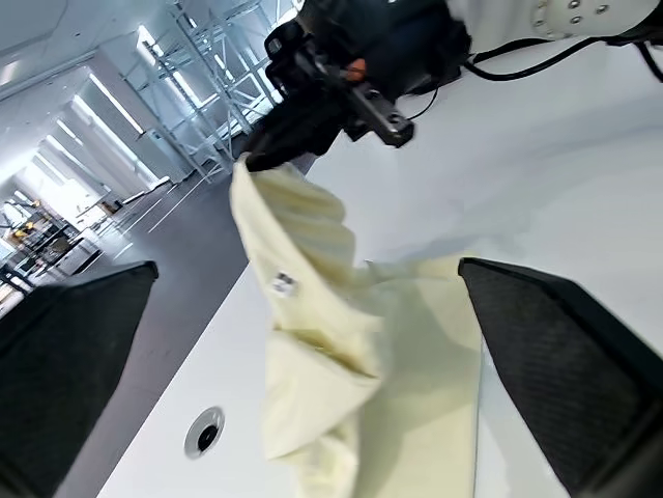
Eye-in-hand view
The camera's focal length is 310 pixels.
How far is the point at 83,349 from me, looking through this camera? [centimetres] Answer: Approximately 7 centimetres.
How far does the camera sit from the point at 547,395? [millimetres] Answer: Approximately 63 millimetres.
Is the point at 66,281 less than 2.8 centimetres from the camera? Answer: No.
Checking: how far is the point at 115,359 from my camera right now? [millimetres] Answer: Approximately 78 millimetres.
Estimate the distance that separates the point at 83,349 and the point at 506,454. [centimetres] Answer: Approximately 27 centimetres.
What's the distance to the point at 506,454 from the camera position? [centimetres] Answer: Approximately 23 centimetres.
